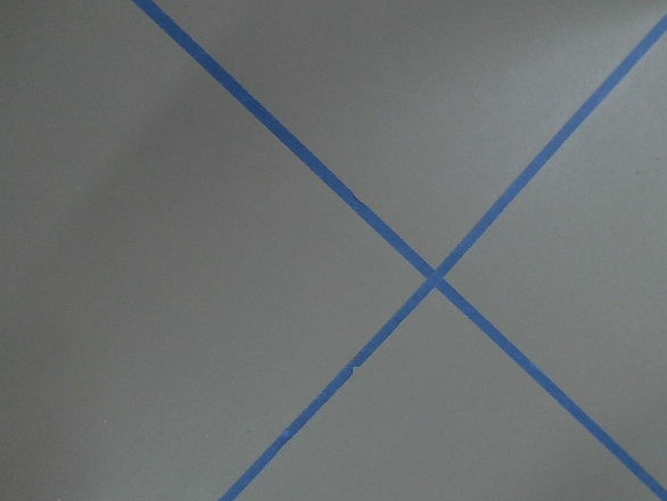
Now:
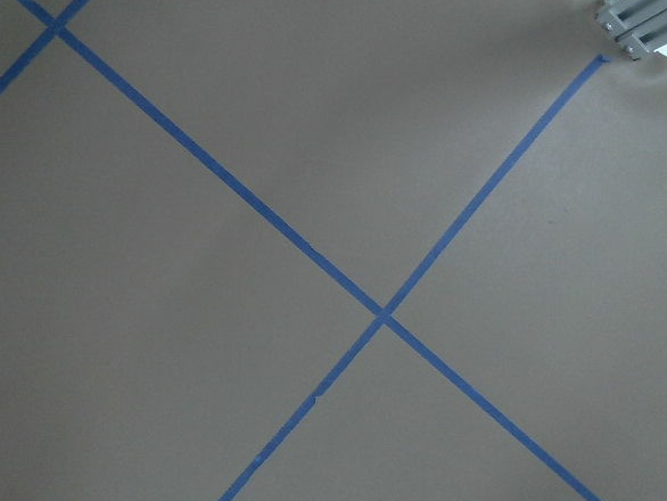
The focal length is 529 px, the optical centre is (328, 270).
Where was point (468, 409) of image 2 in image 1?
[523, 384]
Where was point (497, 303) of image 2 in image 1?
[567, 267]
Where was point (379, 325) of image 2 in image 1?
[429, 288]
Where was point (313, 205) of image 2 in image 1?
[359, 145]
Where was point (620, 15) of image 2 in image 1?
out of view
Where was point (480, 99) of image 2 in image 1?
[568, 17]
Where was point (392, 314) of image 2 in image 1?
[444, 277]
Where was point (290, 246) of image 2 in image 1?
[330, 194]
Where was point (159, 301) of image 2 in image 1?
[176, 255]
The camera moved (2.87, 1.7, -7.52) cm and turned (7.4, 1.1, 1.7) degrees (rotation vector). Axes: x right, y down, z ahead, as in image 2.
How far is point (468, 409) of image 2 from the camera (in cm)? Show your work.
Match in image 1: (523, 384)
Lens distortion: small
Without the rotation = (523, 384) rotated by (-7.4, -1.1, -1.7) degrees = (523, 451)
Disparity in x = 523 - 468 = 55 px
Pixels from centre = 523 - 328 = 195 px
Depth = (focal length · move right - pixels from centre · move ahead) / disparity = (529 · 2.87 - 195 · (-7.52)) / 55 = (1518.23 - (-1466.4)) / 55 = 2984.63 / 55 = 54.3 cm
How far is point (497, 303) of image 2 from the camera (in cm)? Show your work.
Match in image 1: (567, 267)
Lens distortion: small
Without the rotation = (567, 267) rotated by (-7.4, -1.1, -1.7) degrees = (557, 328)
Disparity in x = 557 - 497 = 60 px
Pixels from centre = 557 - 328 = 229 px
Depth = (focal length · move right - pixels from centre · move ahead) / disparity = (529 · 2.87 - 229 · (-7.52)) / 60 = (1518.23 - (-1722.08)) / 60 = 3240.31 / 60 = 54.0 cm
